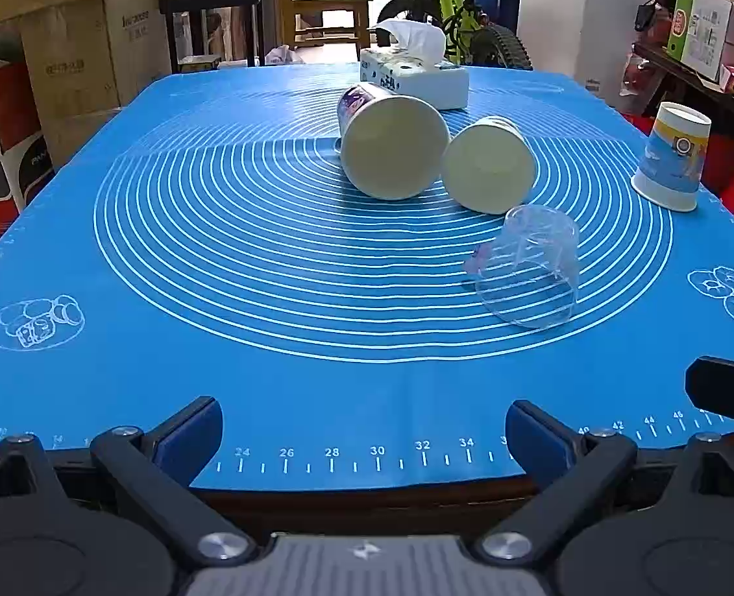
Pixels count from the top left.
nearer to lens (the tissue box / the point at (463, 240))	point at (463, 240)
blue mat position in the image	(237, 287)
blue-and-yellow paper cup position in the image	(673, 164)
